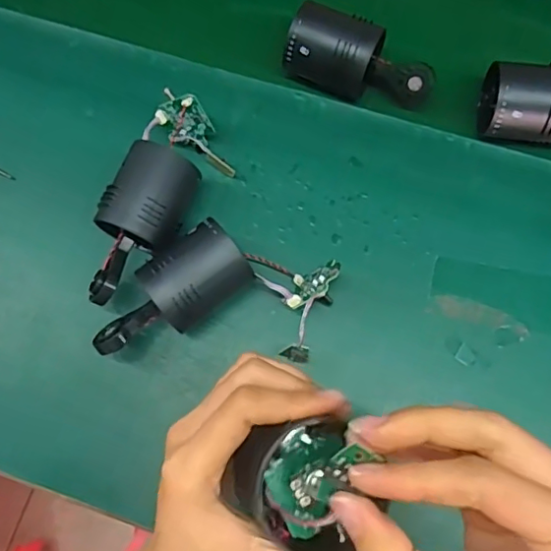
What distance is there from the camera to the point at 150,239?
391 mm

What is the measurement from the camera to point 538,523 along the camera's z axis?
0.580 ft

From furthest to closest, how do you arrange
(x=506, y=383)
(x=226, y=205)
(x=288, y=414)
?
1. (x=226, y=205)
2. (x=506, y=383)
3. (x=288, y=414)

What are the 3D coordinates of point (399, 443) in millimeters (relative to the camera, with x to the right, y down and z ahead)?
(43, 58, 195)

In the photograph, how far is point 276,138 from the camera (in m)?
0.46

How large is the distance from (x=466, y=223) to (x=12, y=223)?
353 mm

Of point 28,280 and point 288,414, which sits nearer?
point 288,414

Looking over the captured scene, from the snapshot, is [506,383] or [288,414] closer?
[288,414]

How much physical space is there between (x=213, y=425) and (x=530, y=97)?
33.9 centimetres

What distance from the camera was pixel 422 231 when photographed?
1.422 ft

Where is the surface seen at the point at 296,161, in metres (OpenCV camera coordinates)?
(0.017, -0.090, 0.453)

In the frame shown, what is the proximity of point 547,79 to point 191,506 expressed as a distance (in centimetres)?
37.8

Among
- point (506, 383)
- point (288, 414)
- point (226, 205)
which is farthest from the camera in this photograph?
point (226, 205)

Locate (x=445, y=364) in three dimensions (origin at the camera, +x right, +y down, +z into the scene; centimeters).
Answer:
(12.1, 6.3, 40.6)

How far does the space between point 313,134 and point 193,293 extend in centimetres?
17.5

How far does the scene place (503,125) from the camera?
42.1cm

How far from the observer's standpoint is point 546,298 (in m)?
0.42

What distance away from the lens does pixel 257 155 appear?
17.84 inches

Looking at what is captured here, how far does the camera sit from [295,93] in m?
0.47

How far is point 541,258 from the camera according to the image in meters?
0.43

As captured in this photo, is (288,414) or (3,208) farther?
(3,208)

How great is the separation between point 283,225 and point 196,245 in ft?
0.29

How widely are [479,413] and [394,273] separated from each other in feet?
0.76
